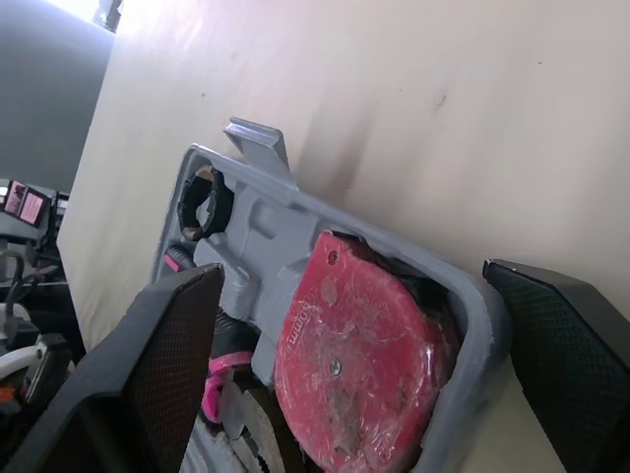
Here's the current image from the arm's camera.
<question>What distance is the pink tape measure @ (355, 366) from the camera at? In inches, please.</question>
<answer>It's 4.0in away.</answer>
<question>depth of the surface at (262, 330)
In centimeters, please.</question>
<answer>15.1cm or so.</answer>
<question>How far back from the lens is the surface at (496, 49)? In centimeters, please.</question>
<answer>Roughly 11.3cm.</answer>
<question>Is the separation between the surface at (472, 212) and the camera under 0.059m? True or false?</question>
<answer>false</answer>
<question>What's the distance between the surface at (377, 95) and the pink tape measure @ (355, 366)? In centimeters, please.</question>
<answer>9.9cm or so.</answer>
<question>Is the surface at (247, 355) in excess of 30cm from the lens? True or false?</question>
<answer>false</answer>
